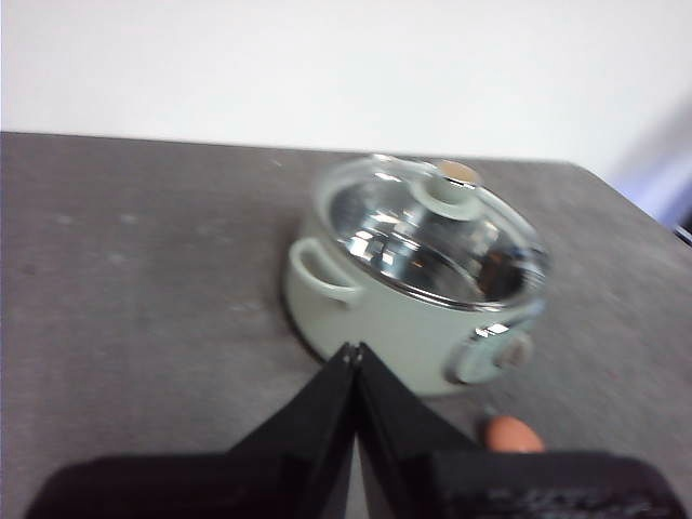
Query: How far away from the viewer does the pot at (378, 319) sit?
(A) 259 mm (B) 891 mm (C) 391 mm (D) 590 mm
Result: (C)
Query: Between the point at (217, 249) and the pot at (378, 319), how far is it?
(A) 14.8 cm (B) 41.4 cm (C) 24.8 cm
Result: (C)
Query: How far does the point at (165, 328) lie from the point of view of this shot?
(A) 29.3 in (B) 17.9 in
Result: (B)
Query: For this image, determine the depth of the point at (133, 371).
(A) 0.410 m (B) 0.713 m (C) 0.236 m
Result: (A)
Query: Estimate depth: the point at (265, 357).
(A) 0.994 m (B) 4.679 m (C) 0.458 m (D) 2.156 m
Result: (C)
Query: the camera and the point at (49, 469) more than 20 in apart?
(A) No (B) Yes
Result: (A)
